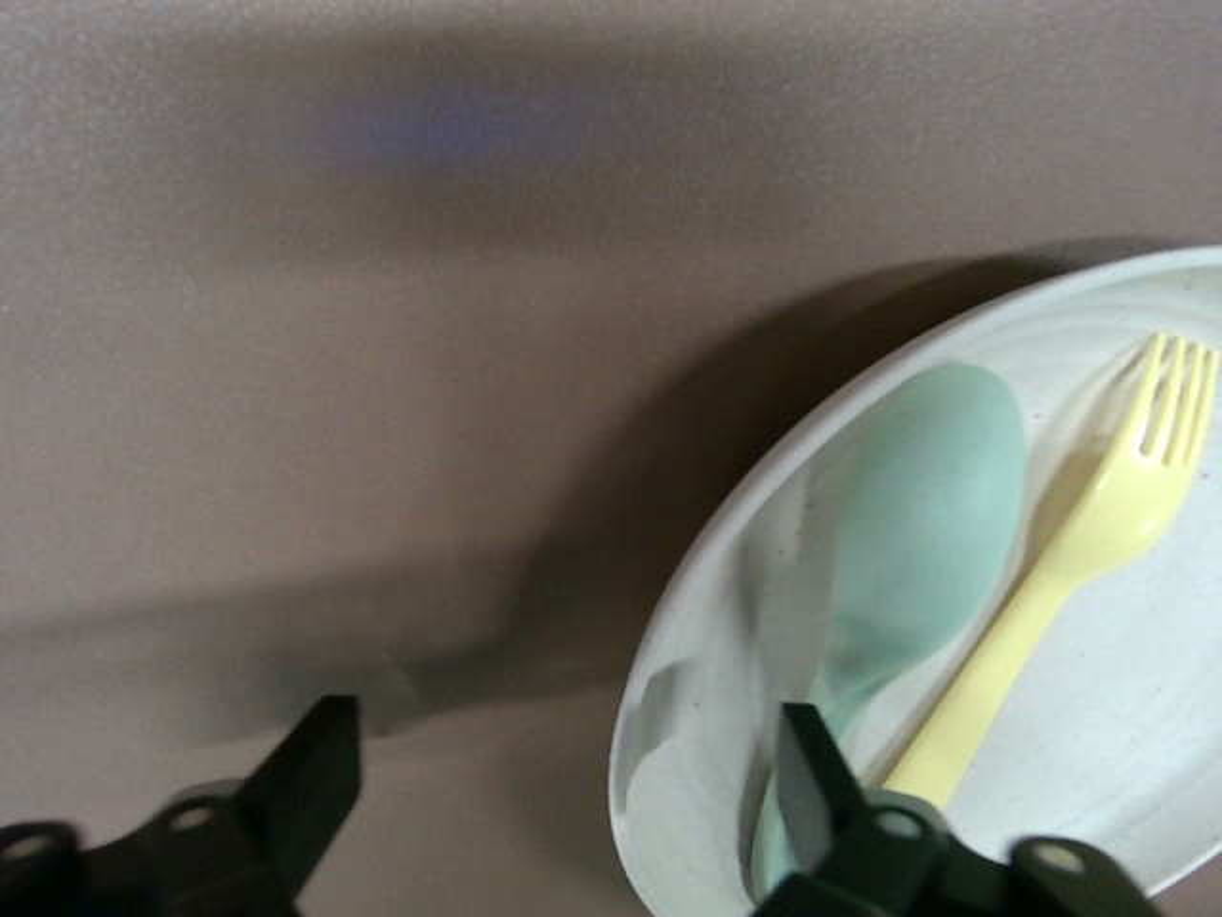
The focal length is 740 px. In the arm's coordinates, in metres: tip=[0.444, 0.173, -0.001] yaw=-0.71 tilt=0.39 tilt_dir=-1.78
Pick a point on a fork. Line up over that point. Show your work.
Fork: at (1131, 501)
Spot straight below the gripper: (568, 735)
Gap right in the image ~ 0.123 m
Gap up in the image ~ 0.050 m
Image right, in the arm's axes = (cos(yaw), sin(yaw)) = (cos(-0.71), sin(-0.71)) = (0.758, -0.652)
Image up, in the arm's axes = (-sin(yaw), cos(yaw)) = (0.652, 0.758)
Move = gap right * image right + gap up * image up = 0.123 * (0.758, -0.652) + 0.050 * (0.652, 0.758) = (0.126, -0.042) m
Goal = tip + move = (0.444, 0.173) + (0.126, -0.042) = (0.570, 0.131) m
Distance to move = sqrt(0.126**2 + (-0.042)**2) = 0.133 m
Lined up already (within 0.02 m)? 0.133 >= 0.02, so no
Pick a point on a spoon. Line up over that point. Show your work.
Spoon: at (927, 526)
Spot straight below the gripper: (568, 735)
Gap right in the image ~ 0.068 m
Gap up in the image ~ 0.056 m
Image right, in the arm's axes = (cos(yaw), sin(yaw)) = (cos(-0.71), sin(-0.71)) = (0.758, -0.652)
Image up, in the arm's axes = (-sin(yaw), cos(yaw)) = (0.652, 0.758)
Move = gap right * image right + gap up * image up = 0.068 * (0.758, -0.652) + 0.056 * (0.652, 0.758) = (0.088, -0.002) m
Goal = tip + move = (0.444, 0.173) + (0.088, -0.002) = (0.532, 0.171) m
Distance to move = sqrt(0.088**2 + (-0.002)**2) = 0.088 m
Lined up already (within 0.02 m)? 0.088 >= 0.02, so no
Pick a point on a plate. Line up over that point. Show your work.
Plate: at (1100, 753)
Spot straight below the gripper: (568, 735)
Gap right in the image ~ 0.150 m
Gap up in the image ~ -0.038 m
Image right, in the arm's axes = (cos(yaw), sin(yaw)) = (cos(-0.71), sin(-0.71)) = (0.758, -0.652)
Image up, in the arm's axes = (-sin(yaw), cos(yaw)) = (0.652, 0.758)
Move = gap right * image right + gap up * image up = 0.150 * (0.758, -0.652) + (-0.038) * (0.652, 0.758) = (0.089, -0.127) m
Goal = tip + move = (0.444, 0.173) + (0.089, -0.127) = (0.533, 0.046) m
Distance to move = sqrt(0.089**2 + (-0.127)**2) = 0.155 m
Lined up already (within 0.02 m)? 0.155 >= 0.02, so no
